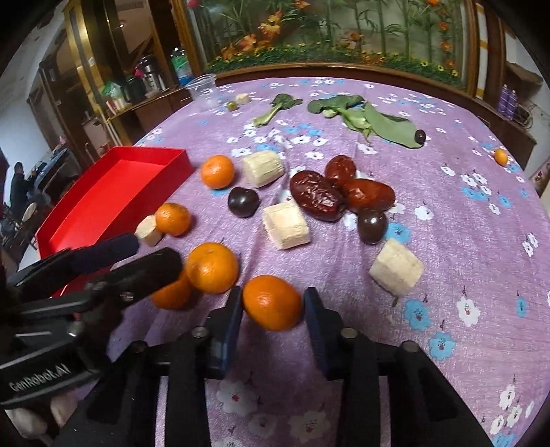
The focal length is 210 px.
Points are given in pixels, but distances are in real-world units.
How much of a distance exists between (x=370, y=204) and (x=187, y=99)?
1549mm

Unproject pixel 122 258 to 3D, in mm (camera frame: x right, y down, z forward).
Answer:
(-114, 16, 132)

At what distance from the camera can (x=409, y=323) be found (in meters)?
0.107

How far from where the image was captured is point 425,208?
15.7 centimetres

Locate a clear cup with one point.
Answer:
[203, 90]

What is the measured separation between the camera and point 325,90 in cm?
39.9

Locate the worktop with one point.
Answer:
(463,240)

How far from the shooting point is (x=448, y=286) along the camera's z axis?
113 mm

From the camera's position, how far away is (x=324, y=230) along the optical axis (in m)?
0.162

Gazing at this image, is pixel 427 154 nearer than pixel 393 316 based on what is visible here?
No

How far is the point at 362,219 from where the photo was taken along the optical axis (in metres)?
0.140

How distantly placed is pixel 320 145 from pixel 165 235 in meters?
0.204

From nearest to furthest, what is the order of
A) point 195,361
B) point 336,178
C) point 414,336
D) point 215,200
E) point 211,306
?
point 195,361, point 414,336, point 211,306, point 336,178, point 215,200

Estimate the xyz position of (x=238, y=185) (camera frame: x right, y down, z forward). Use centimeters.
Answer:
(-3.5, -5.4, 21.5)

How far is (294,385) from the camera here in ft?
0.324

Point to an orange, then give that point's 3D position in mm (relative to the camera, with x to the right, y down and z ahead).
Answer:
(272,301), at (0, 33, 103)

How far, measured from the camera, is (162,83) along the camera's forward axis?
1198mm

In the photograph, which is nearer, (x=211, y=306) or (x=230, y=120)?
(x=211, y=306)

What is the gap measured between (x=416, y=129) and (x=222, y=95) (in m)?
0.500

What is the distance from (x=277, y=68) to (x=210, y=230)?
1.249 m
